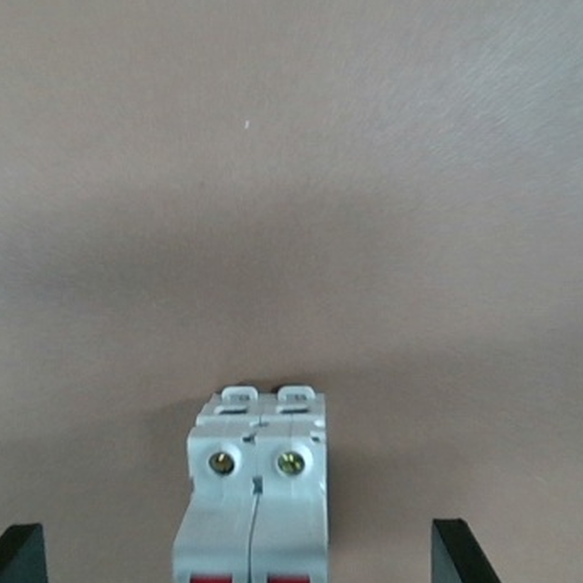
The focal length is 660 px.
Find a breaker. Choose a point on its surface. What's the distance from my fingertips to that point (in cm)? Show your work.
Where the fingertips would meet: pixel (238, 532), depth ≈ 16.4 cm
Breaker: pixel (249, 549), depth ≈ 15.7 cm
Forward = object depth - fingertip depth = 15.7 - 16.4 = -0.7 cm
Right of the fingertips ≈ 0.3 cm
Down from the fingertips ≈ 0.2 cm
Total distance = √(forward² + right² + down²) = √((-0.7)² + 0.3² + 0.2²) = 0.8 cm
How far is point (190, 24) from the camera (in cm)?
19.5
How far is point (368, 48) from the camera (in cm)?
19.3
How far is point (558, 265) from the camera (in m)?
0.20
